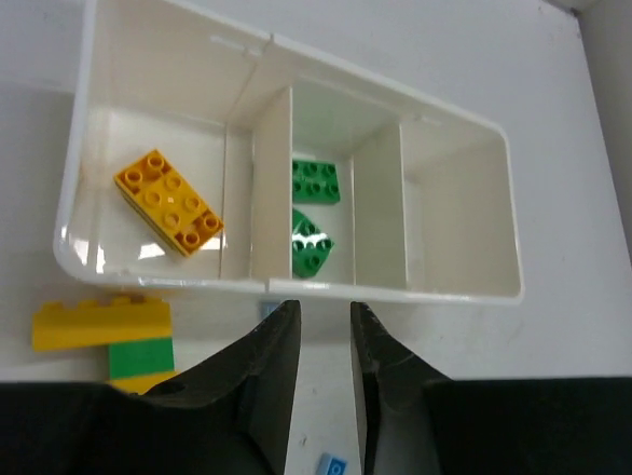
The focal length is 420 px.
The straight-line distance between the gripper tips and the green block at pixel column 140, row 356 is 13.1 centimetres.
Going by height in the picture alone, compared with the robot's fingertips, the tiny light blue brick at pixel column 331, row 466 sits lower.
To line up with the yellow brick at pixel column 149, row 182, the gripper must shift left.
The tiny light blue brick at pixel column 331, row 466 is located 18.9 centimetres from the end effector's fingertips.
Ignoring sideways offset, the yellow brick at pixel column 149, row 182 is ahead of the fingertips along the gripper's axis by 11.7 centimetres.
